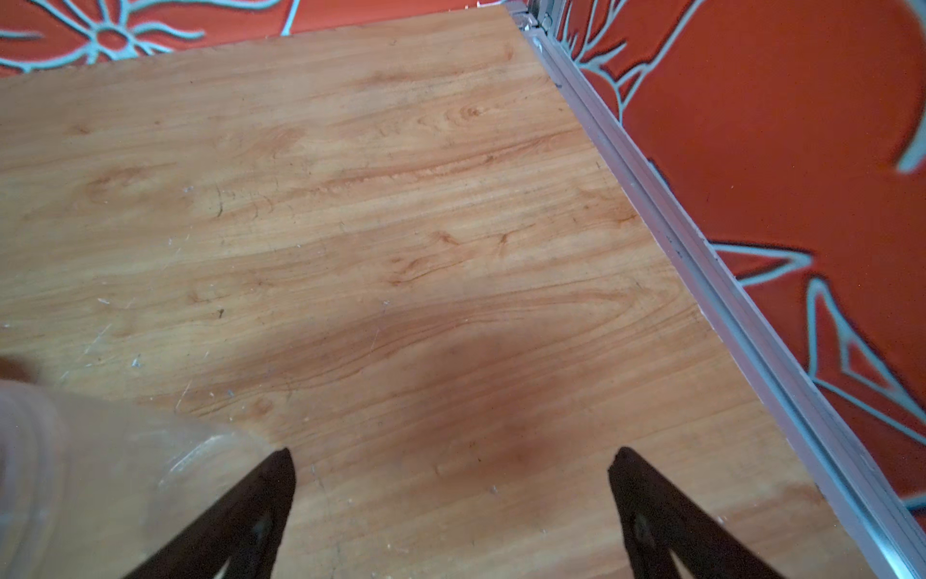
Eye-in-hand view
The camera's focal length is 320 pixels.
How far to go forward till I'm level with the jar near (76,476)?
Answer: Approximately 3.8 centimetres.
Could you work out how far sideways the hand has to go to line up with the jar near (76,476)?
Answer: 18.5 centimetres left.
